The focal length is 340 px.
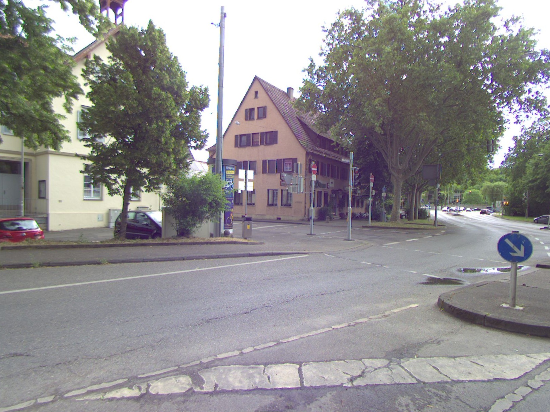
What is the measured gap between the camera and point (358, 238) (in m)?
16.0

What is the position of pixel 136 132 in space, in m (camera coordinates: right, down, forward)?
(-4.58, -2.35, 11.16)

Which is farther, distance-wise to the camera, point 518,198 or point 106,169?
point 518,198

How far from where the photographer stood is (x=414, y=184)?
45562mm

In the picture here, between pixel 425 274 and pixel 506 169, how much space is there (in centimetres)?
8215

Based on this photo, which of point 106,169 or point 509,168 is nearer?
point 106,169

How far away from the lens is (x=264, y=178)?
3472cm

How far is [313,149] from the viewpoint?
3389 cm

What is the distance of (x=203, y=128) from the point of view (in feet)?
37.9

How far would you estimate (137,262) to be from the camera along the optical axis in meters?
8.20

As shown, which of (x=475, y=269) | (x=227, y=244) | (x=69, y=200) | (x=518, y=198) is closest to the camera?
(x=475, y=269)

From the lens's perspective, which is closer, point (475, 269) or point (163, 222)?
point (475, 269)

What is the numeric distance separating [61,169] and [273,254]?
17.2 m

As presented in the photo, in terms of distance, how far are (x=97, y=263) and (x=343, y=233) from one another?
13665 millimetres

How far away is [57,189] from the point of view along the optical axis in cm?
2046

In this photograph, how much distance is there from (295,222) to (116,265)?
67.5 ft

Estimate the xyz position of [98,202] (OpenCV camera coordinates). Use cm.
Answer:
(-1176, -22, 2238)

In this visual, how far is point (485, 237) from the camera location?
732 inches

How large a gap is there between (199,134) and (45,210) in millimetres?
14400

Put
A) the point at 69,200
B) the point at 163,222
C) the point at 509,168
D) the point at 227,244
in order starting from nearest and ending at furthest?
the point at 227,244 < the point at 163,222 < the point at 69,200 < the point at 509,168

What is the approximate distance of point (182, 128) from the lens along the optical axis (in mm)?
11132

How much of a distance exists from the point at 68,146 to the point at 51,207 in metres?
3.75

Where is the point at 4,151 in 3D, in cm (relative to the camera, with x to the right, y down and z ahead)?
(-1649, -319, 2037)
